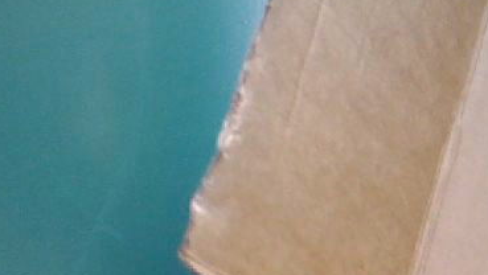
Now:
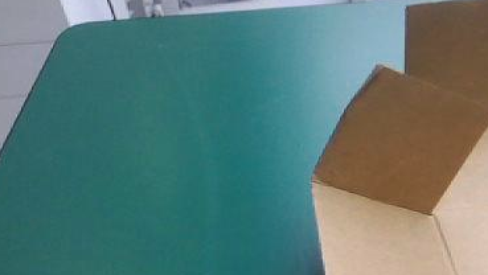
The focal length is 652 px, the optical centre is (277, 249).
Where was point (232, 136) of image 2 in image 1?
[173, 16]
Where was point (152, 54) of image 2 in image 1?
out of view
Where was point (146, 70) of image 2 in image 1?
out of view
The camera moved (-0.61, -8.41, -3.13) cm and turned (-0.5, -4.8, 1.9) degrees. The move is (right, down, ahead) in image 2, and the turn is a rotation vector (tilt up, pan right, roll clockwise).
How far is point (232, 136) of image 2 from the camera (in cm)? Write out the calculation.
Same point in image 1: (173, 16)
Lens distortion: small
Corrected for the turn = (173, 16) rotated by (0.5, 4.8, -1.9) degrees = (220, 15)
Disparity in y = 15 - 136 = -121 px
Pixels from centre = 15 - 249 = -234 px
Depth = (focal length * move down - pixels from centre * move ahead) / disparity = (652 * (-8.41) - (-234) * (-3.13)) / (-121) = (-5483.32 - 732.42) / (-121) = -6215.74 / (-121) = 51.4 cm
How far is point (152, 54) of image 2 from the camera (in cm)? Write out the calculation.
Same point in image 1: out of view, so can't triangulate
Estimated depth: about 61.0 cm
